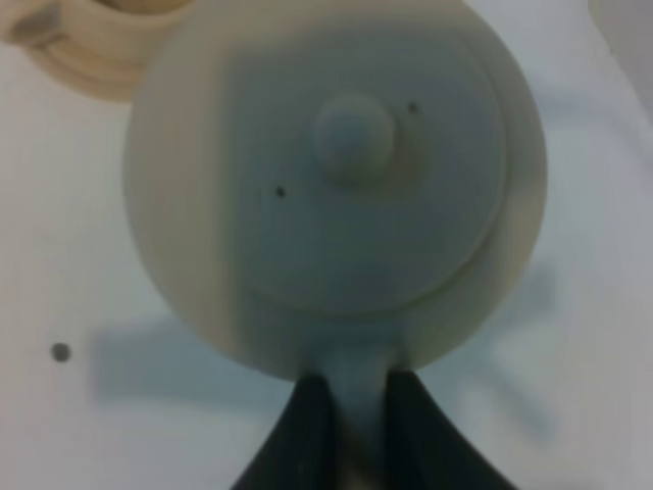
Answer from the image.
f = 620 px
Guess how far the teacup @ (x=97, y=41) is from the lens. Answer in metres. 0.200 m
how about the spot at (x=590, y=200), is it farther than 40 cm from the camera No
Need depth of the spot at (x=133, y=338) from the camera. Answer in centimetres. 22.1 cm
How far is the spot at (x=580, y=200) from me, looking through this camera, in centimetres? 28.0 cm
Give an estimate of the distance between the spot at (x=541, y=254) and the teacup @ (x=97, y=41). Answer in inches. 7.6 in
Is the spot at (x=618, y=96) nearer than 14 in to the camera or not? Yes
